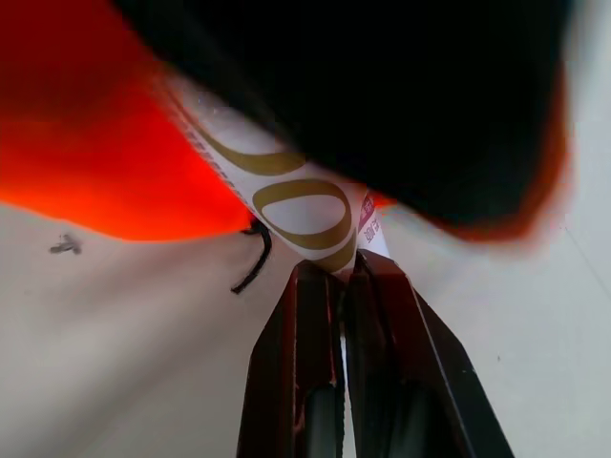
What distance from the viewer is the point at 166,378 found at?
0.114 meters

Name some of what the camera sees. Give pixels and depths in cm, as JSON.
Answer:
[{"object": "glossy white gold-printed plastic tube", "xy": [291, 197], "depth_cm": 6.4}]

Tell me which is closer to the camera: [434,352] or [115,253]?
[434,352]

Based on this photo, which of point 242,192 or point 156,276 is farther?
point 156,276

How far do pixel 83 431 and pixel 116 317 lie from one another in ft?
0.106

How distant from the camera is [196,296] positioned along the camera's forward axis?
0.404 feet

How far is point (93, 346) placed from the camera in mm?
111

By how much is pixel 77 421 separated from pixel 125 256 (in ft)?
0.159

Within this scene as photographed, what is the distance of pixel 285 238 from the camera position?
73 millimetres

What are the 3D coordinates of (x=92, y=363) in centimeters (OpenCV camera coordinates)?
(-6.2, 4.0, 11.0)

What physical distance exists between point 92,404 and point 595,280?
9.63 inches

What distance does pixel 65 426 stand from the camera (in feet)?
0.342

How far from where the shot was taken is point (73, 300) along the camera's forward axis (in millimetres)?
111

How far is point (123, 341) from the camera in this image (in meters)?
0.114

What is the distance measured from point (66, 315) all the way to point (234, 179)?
8.1 centimetres

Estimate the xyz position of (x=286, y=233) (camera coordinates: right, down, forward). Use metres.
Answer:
(-0.003, 0.001, 0.071)

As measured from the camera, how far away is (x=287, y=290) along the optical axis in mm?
73
